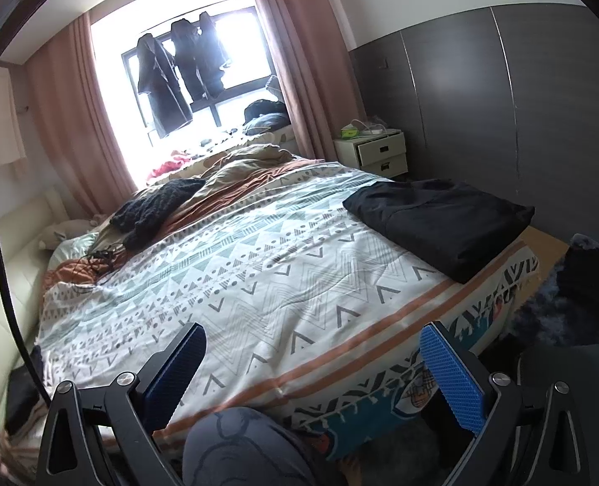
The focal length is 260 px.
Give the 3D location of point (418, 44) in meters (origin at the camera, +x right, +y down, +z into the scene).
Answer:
(0.708, -1.226, 1.089)

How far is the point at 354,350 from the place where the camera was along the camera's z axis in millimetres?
328

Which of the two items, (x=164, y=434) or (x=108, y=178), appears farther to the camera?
(x=108, y=178)

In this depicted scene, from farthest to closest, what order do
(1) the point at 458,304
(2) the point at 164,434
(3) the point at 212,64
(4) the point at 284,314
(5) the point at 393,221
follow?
(3) the point at 212,64, (5) the point at 393,221, (4) the point at 284,314, (1) the point at 458,304, (2) the point at 164,434

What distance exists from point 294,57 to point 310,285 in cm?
172.8

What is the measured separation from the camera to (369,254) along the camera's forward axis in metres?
0.50

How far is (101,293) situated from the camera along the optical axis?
2.523 feet

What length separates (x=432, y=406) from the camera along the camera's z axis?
482 mm

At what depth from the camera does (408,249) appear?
46.0 centimetres

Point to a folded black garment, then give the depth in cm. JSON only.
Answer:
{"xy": [442, 223], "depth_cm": 43.8}

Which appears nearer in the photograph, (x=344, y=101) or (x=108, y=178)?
(x=108, y=178)

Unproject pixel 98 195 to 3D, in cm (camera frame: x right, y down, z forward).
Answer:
(-152.2, -36.8, 147.5)

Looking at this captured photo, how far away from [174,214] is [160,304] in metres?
0.68

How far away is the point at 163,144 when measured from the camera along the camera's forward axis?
2065 millimetres

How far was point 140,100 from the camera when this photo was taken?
2.04m

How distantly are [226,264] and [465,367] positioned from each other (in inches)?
24.87

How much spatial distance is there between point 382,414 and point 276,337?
24.7cm

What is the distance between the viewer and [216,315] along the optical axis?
475 millimetres
